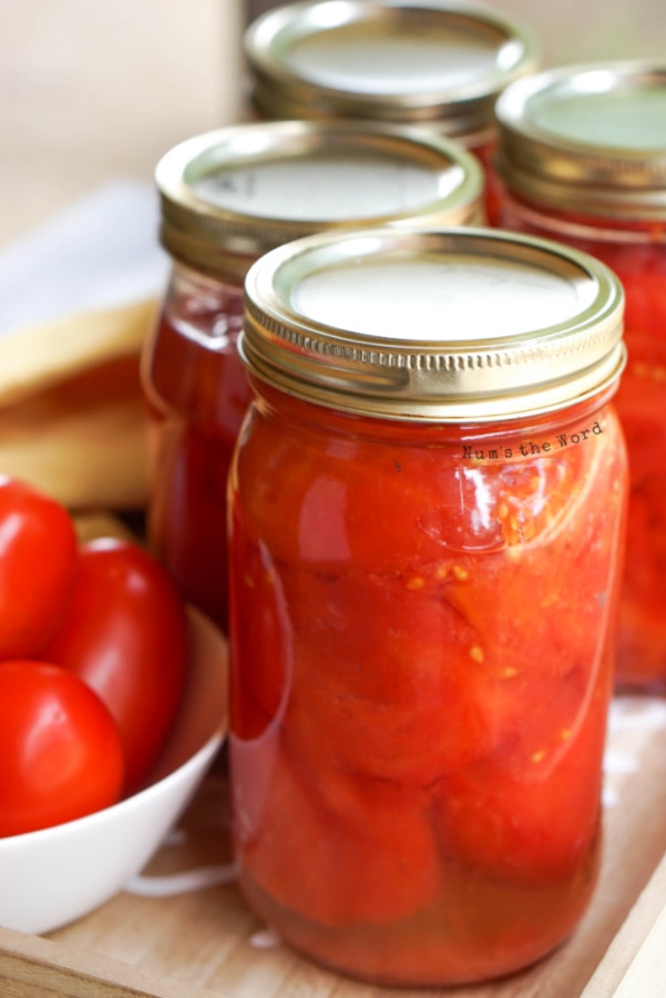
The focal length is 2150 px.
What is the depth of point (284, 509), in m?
0.509
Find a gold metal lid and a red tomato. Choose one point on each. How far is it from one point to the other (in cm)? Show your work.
Gold metal lid: at (432, 325), depth ≈ 50.0 cm
Red tomato: at (126, 644), depth ≈ 58.4 cm
Offset across the image ≈ 11.3 cm
Depth offset = 58.4 − 50.0 = 8.4 cm
Straight-line distance = √(offset across the image² + depth offset²) = √(11.3² + 8.4²) = 14.1 cm
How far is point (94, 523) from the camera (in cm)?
70.1
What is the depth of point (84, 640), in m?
0.582
